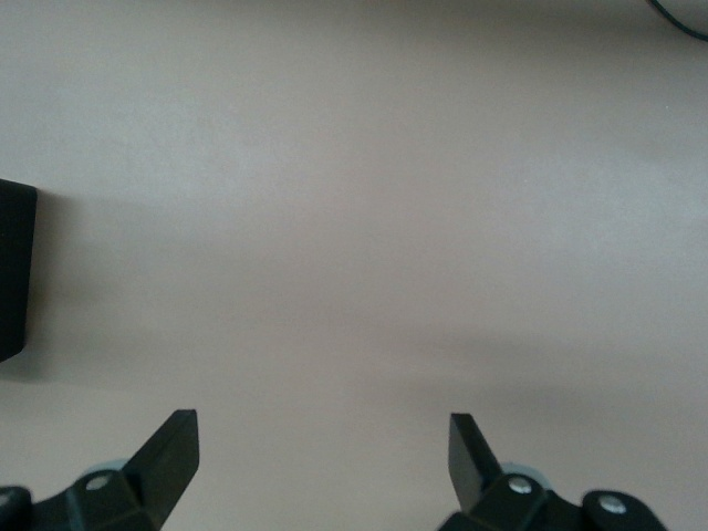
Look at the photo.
How far from the camera would you say point (634, 168) is, in cm? Round it.
=> 55 cm
Give the depth of point (4, 139) relative to the camera. In cm, please. Round it.
=> 54 cm
Estimate, in the real 3D scene, the distance from point (188, 372) to point (676, 387). In cm, please. Round it.
=> 66 cm
If I'm looking through this camera, how far away is point (170, 217), in cm? Round it.
=> 55 cm
At what distance from the camera does point (95, 132) appear, in cm? Round it.
=> 54 cm
Guess how far point (404, 72) is from the lens. In cm, please. Round it.
=> 53 cm
Is point (676, 387) at less than 40 cm from the camera? Yes or no?
=> No
